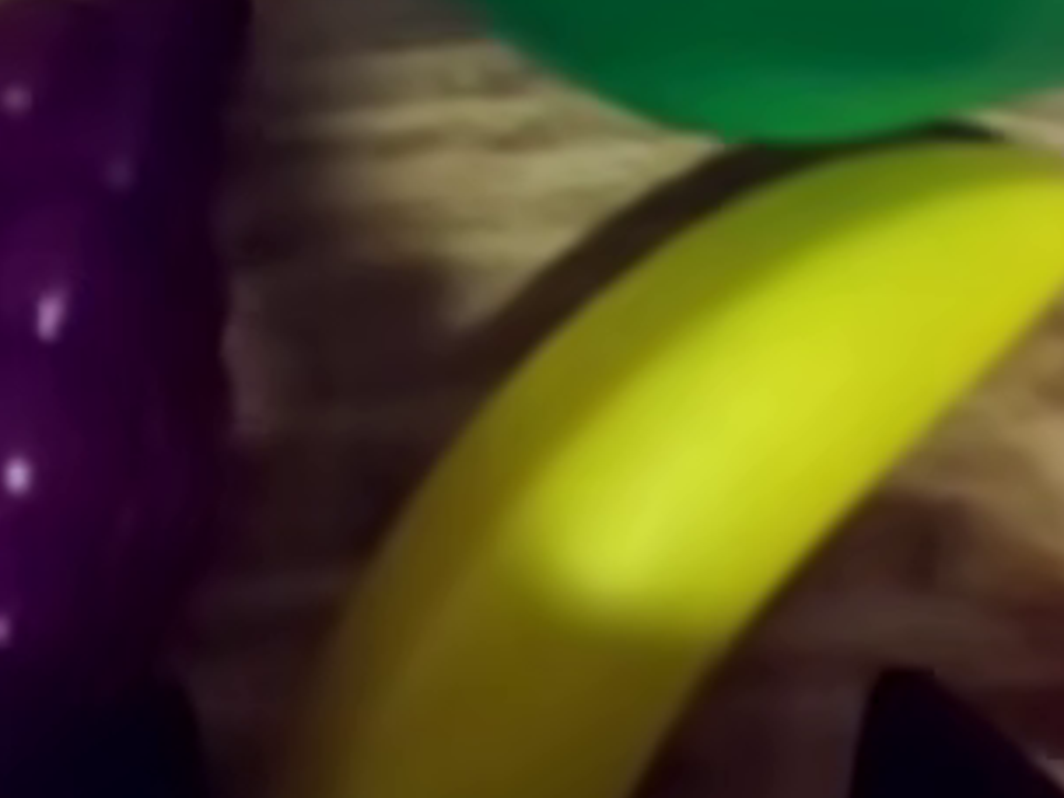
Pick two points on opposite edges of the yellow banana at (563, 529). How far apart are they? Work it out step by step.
Actual span ≈ 3.1 cm
Endpoints: (447, 452), (732, 643)
Apparent span = √((732 - 447)² + (643 - 452)²) = 343 px
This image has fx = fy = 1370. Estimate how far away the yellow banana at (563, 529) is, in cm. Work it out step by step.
Depth = focal length · actual span / apparent span = 1370 · 3.1 / 343 = 12.4 cm
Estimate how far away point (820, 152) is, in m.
0.14
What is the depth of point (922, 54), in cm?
10.5
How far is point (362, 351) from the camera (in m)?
0.14
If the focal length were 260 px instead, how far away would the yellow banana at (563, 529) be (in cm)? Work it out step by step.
Depth = focal length · actual span / apparent span = 260 · 3.1 / 343 = 2.3 cm
